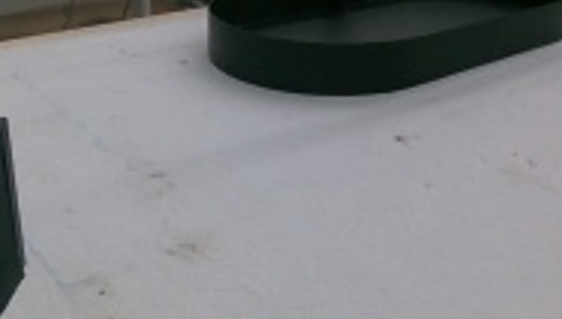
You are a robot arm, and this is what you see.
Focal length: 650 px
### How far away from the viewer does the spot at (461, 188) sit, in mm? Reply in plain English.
The distance between the lens and the spot at (461, 188) is 265 mm.

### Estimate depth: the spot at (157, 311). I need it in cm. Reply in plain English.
The estimated depth of the spot at (157, 311) from the camera is 18.6 cm.

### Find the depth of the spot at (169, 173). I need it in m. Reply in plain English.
The spot at (169, 173) is at a depth of 0.264 m.

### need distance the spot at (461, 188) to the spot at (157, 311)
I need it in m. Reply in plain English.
The estimated distance from the spot at (157, 311) to the spot at (461, 188) is 0.137 m.

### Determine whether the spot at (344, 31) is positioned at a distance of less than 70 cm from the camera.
yes

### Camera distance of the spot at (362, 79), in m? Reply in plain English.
The camera is separated from the spot at (362, 79) by 0.356 m.

